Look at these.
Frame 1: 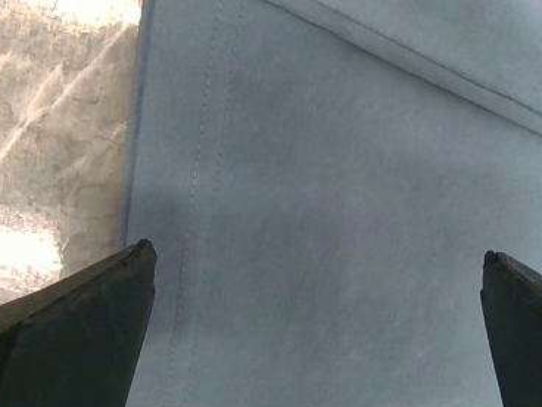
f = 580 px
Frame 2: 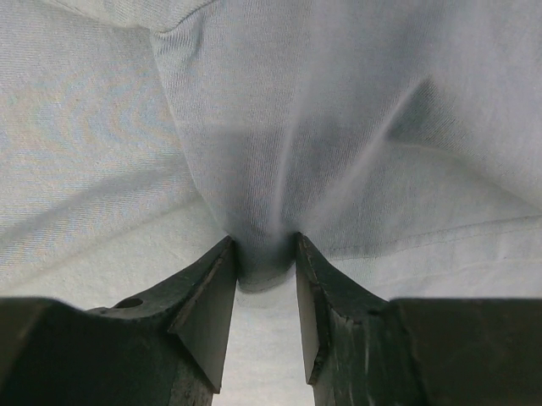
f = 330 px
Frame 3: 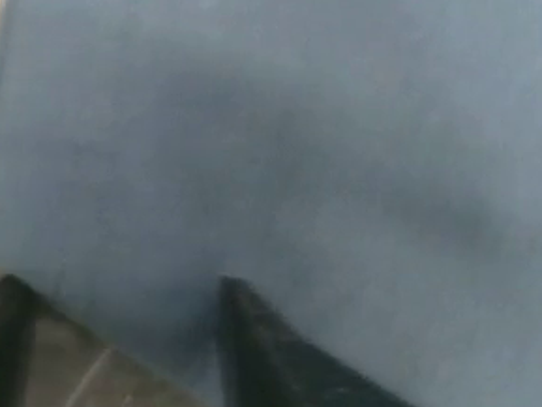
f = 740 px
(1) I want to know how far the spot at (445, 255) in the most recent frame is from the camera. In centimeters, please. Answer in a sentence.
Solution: The depth of the spot at (445, 255) in the most recent frame is 17.2 cm.
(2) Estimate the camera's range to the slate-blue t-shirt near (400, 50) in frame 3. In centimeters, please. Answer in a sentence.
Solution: The slate-blue t-shirt near (400, 50) in frame 3 appears at a camera distance of 16.0 cm.
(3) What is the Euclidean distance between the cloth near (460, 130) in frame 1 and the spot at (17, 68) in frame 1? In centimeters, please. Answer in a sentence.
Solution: The actual distance between the cloth near (460, 130) in frame 1 and the spot at (17, 68) in frame 1 is close to 13.2 cm.
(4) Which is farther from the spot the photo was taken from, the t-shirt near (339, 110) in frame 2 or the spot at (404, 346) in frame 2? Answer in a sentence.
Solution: Depth comparison of the t-shirt near (339, 110) in frame 2 and the spot at (404, 346) in frame 2: the farther is the t-shirt near (339, 110) in frame 2.
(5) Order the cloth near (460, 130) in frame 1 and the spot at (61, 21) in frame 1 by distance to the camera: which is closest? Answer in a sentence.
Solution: From the camera's viewpoint, the closer of the cloth near (460, 130) in frame 1 and the spot at (61, 21) in frame 1 is the spot at (61, 21) in frame 1.
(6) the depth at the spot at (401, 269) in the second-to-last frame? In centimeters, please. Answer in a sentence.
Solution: The camera is separated from the spot at (401, 269) in the second-to-last frame by 17.8 cm.
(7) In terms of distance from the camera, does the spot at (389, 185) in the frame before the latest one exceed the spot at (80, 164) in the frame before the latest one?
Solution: yes
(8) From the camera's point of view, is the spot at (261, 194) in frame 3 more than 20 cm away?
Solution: no
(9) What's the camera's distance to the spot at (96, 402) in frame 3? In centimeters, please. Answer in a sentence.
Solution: Looking through the camera, the spot at (96, 402) in frame 3 is about 15.5 cm away.
